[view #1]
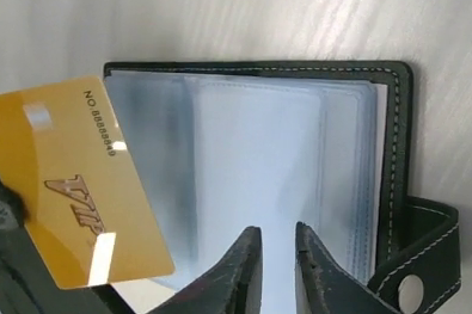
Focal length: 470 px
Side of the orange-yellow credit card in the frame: left.
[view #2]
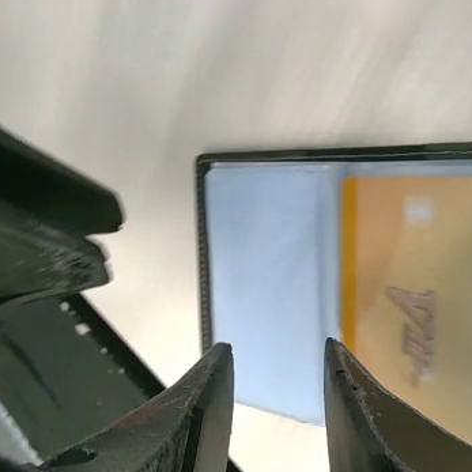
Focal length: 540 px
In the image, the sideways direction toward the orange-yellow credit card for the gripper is right.
